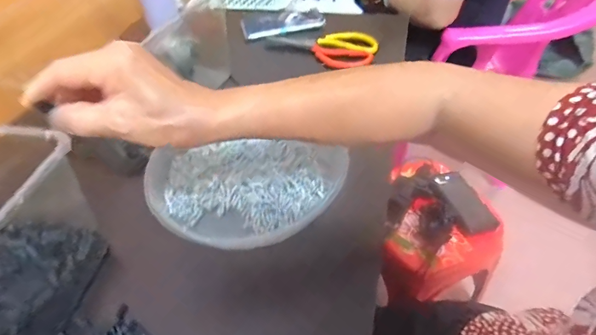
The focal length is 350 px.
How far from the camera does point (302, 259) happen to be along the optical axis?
667 millimetres

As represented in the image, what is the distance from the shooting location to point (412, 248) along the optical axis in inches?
28.05

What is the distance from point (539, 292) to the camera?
3.724 feet

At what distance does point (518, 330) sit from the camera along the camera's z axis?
1.293 ft

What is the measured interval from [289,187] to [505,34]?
81.1 centimetres

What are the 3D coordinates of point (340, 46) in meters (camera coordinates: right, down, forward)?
(0.076, -0.216, 0.631)

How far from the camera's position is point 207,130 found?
256 mm

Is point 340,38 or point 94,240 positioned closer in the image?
point 94,240

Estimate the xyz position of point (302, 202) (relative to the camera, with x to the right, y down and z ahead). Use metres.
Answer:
(0.005, 0.040, 0.402)

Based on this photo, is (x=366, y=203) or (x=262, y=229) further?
(x=366, y=203)

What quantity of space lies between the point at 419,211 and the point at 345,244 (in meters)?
0.189

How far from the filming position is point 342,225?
71.5 cm

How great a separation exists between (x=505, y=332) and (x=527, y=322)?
0.031 metres

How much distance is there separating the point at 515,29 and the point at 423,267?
653 mm

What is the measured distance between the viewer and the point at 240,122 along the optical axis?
0.866ft

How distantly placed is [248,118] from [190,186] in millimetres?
200

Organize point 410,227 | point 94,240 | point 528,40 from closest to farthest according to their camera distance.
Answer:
1. point 94,240
2. point 410,227
3. point 528,40

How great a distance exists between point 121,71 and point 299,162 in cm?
25.2

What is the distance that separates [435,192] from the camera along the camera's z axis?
78.1cm

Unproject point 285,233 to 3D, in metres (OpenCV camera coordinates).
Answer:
(-0.014, 0.071, 0.378)

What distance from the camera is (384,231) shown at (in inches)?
28.84

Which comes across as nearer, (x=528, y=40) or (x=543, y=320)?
(x=543, y=320)

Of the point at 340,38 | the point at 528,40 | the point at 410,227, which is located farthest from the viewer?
the point at 528,40
